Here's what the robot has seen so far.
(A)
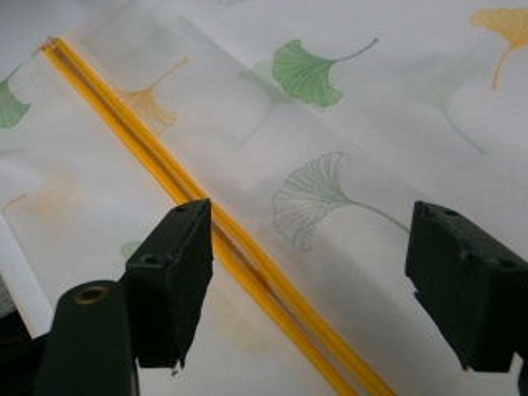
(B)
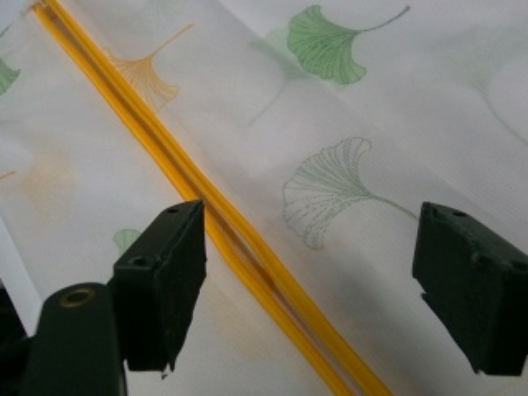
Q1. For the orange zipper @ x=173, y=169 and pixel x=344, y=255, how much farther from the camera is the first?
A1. Around 2.7 cm, I think.

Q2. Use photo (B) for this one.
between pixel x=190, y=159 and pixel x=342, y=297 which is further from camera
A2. That would be pixel x=190, y=159.

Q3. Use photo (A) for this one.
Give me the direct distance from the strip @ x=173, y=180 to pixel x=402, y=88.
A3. Estimated: 12.4 cm.

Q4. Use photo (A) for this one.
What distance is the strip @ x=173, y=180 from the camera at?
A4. 18.3 cm.

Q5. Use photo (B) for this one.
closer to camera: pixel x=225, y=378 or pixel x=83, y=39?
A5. That would be pixel x=225, y=378.

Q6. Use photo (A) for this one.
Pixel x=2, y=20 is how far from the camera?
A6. 26.8 cm.

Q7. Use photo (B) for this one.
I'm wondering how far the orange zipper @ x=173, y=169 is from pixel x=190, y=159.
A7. The distance is about 0.9 cm.

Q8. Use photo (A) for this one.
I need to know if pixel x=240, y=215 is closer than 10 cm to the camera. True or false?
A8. false

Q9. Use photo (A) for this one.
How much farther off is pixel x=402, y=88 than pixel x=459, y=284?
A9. 10.1 cm, approximately.

